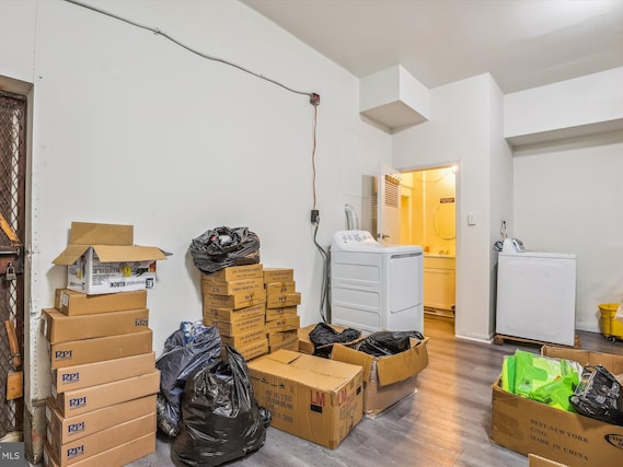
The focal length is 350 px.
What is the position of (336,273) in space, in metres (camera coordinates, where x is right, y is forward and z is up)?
(0.22, 3.09, -0.36)

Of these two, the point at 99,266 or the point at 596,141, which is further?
the point at 596,141

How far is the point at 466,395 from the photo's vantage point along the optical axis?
231 cm

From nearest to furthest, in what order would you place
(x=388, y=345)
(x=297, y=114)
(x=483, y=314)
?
(x=388, y=345)
(x=297, y=114)
(x=483, y=314)

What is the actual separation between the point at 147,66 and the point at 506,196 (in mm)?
3982

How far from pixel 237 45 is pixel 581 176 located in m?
4.09

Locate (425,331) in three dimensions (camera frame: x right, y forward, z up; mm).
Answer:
(1288, 3986, -1119)

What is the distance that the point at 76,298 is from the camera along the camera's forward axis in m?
1.46

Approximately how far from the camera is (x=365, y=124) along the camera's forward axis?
385 centimetres

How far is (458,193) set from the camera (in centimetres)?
380

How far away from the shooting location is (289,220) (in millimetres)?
2913

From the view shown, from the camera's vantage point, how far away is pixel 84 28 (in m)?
1.74

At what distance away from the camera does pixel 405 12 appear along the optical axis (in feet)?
8.79

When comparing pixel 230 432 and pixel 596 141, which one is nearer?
pixel 230 432

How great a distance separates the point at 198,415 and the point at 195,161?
1.49 metres

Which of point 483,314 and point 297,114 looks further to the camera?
point 483,314

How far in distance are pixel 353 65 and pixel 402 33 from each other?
2.06ft

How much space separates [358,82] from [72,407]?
362cm

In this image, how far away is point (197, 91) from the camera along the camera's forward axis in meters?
2.25

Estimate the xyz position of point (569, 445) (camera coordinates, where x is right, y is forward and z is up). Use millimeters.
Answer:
(1093, 1512, -901)

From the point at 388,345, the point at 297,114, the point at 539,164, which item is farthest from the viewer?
the point at 539,164

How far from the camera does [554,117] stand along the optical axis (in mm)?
3814

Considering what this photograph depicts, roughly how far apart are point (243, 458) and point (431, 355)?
205 centimetres
